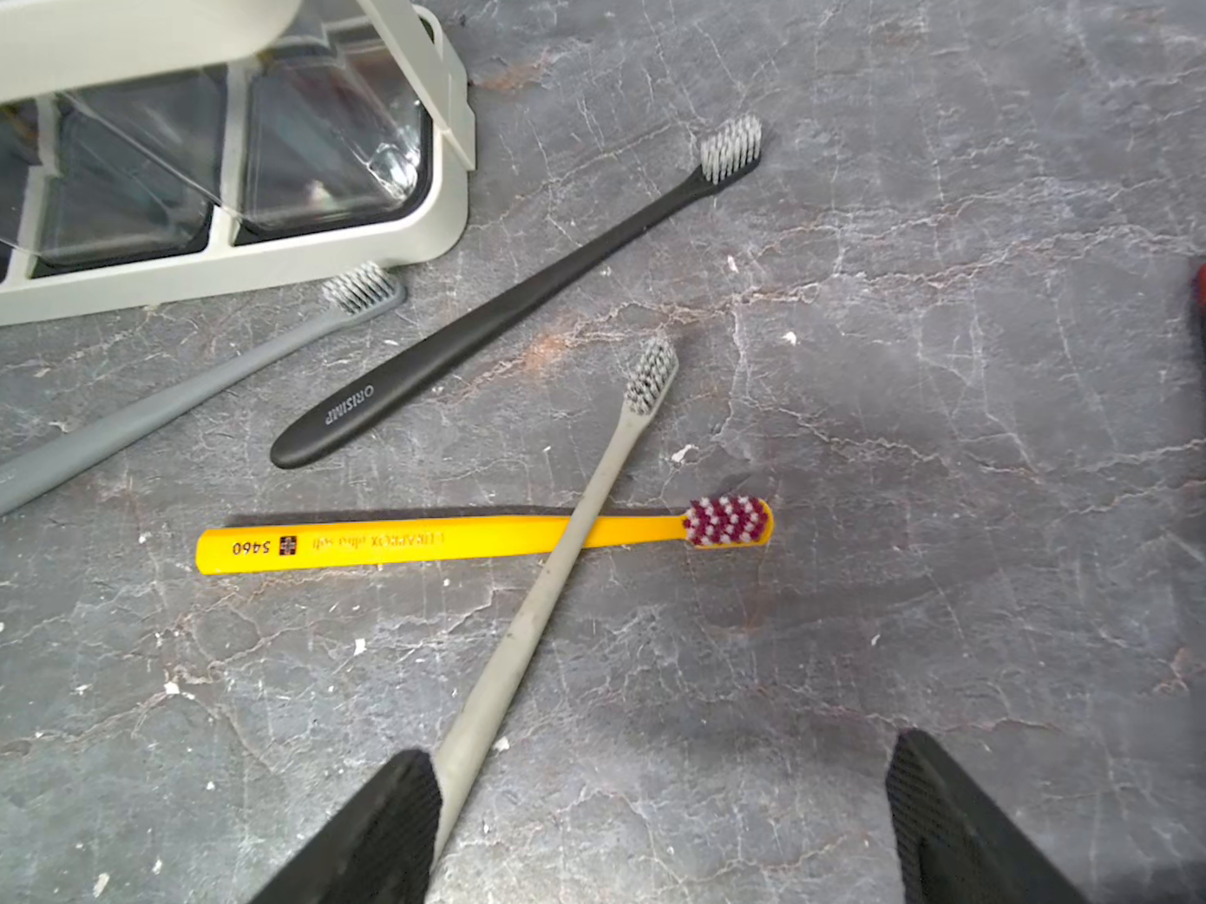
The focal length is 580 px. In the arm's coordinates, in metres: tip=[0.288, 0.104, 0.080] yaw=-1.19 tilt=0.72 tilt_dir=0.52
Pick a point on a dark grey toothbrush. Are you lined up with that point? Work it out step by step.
Dark grey toothbrush: at (147, 412)
Going straight down, the gripper lands at: (687, 722)
Error right in the image ≈ -0.185 m
Error up in the image ≈ 0.090 m
Image right, in the arm's axes = (cos(yaw), sin(yaw)) = (cos(-1.19), sin(-1.19)) = (0.372, -0.928)
Image up, in the arm's axes = (-sin(yaw), cos(yaw)) = (0.928, 0.372)
Move = error right · image right + error up · image up = -0.185 · (0.372, -0.928) + 0.090 · (0.928, 0.372) = (0.015, 0.205) m
New position = tip + move = (0.288, 0.104) + (0.015, 0.205) = (0.303, 0.309) m
Distance to move = √(0.015² + 0.205²) = 0.206 m
Lined up (within 0.02 m)? 0.206 ≥ 0.02, so no
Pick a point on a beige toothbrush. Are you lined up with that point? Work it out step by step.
Beige toothbrush: at (554, 573)
Going straight down, the gripper lands at: (687, 722)
Error right in the image ≈ -0.037 m
Error up in the image ≈ 0.039 m
Image right, in the arm's axes = (cos(yaw), sin(yaw)) = (cos(-1.19), sin(-1.19)) = (0.372, -0.928)
Image up, in the arm's axes = (-sin(yaw), cos(yaw)) = (0.928, 0.372)
Move = error right · image right + error up · image up = -0.037 · (0.372, -0.928) + 0.039 · (0.928, 0.372) = (0.022, 0.049) m
New position = tip + move = (0.288, 0.104) + (0.022, 0.049) = (0.310, 0.153) m
Distance to move = √(0.022² + 0.049²) = 0.054 m
Lined up (within 0.02 m)? 0.054 ≥ 0.02, so no
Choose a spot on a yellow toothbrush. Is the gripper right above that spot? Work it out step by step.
Yellow toothbrush: at (372, 542)
Going straight down, the gripper lands at: (687, 722)
Error right in the image ≈ -0.094 m
Error up in the image ≈ 0.047 m
Image right, in the arm's axes = (cos(yaw), sin(yaw)) = (cos(-1.19), sin(-1.19)) = (0.372, -0.928)
Image up, in the arm's axes = (-sin(yaw), cos(yaw)) = (0.928, 0.372)
Move = error right · image right + error up · image up = -0.094 · (0.372, -0.928) + 0.047 · (0.928, 0.372) = (0.009, 0.105) m
New position = tip + move = (0.288, 0.104) + (0.009, 0.105) = (0.297, 0.209) m
Distance to move = √(0.009² + 0.105²) = 0.105 m
Lined up (within 0.02 m)? 0.105 ≥ 0.02, so no
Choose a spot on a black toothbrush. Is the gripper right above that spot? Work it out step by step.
Black toothbrush: at (520, 304)
Going straight down, the gripper lands at: (687, 722)
Error right in the image ≈ -0.053 m
Error up in the image ≈ 0.120 m
Image right, in the arm's axes = (cos(yaw), sin(yaw)) = (cos(-1.19), sin(-1.19)) = (0.372, -0.928)
Image up, in the arm's axes = (-sin(yaw), cos(yaw)) = (0.928, 0.372)
Move = error right · image right + error up · image up = -0.053 · (0.372, -0.928) + 0.120 · (0.928, 0.372) = (0.092, 0.094) m
New position = tip + move = (0.288, 0.104) + (0.092, 0.094) = (0.380, 0.198) m
Distance to move = √(0.092² + 0.094²) = 0.132 m
Lined up (within 0.02 m)? 0.132 ≥ 0.02, so no
